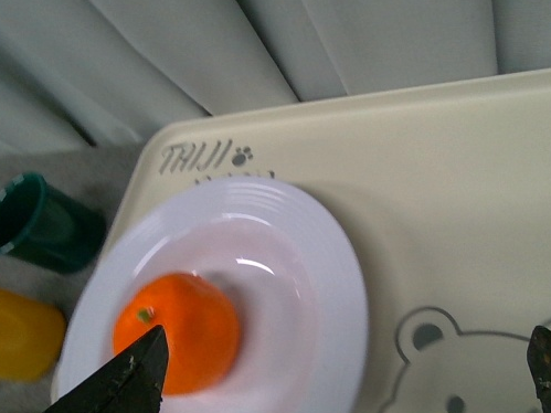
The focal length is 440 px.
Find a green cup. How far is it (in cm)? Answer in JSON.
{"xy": [34, 223], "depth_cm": 35.7}
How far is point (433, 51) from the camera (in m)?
0.273
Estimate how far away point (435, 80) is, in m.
0.299
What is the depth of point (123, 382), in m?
0.079
